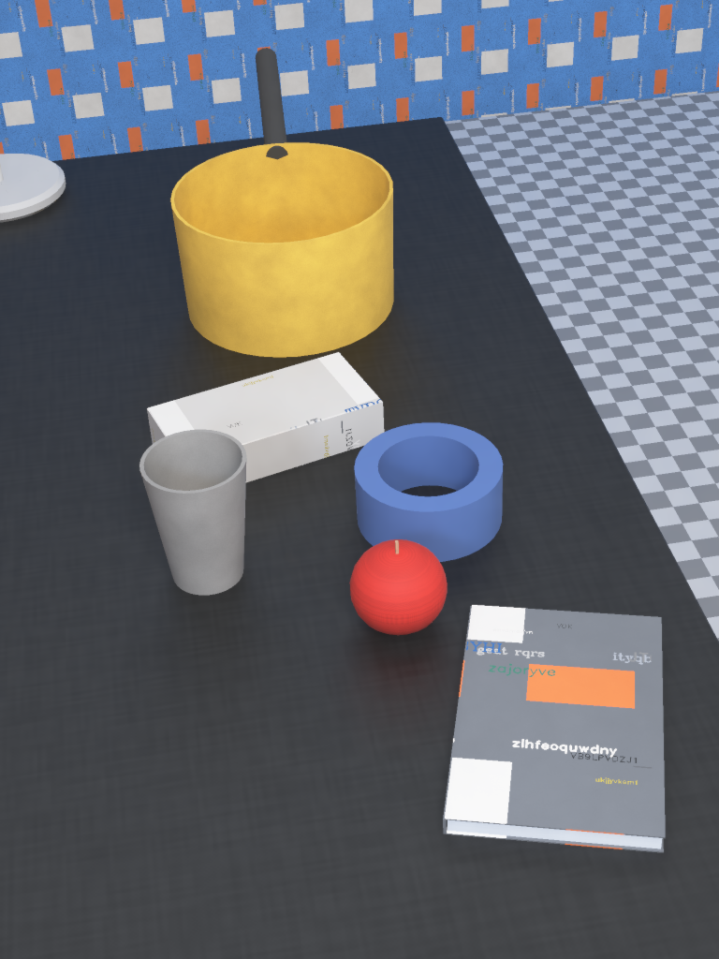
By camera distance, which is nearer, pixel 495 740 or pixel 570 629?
pixel 495 740

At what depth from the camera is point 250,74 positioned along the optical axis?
11.824ft

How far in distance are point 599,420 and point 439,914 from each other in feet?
1.674

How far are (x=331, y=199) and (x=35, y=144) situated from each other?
92.05 inches

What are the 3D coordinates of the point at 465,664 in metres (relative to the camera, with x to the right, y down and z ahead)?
(0.071, 0.124, 1.020)

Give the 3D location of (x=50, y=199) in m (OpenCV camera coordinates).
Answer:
(-0.327, -0.295, 1.606)

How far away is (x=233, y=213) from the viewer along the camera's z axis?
1.466m

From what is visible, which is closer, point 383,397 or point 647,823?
point 647,823

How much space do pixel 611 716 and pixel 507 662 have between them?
0.082 m

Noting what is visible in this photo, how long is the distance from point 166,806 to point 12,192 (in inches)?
33.97

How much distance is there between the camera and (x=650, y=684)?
998 millimetres

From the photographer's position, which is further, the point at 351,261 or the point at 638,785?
the point at 351,261

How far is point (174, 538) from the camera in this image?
3.523 feet

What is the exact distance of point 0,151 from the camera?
361.4 centimetres

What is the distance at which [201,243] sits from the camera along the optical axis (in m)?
1.316

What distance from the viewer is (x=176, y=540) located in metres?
1.074

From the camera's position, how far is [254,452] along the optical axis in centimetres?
120.0
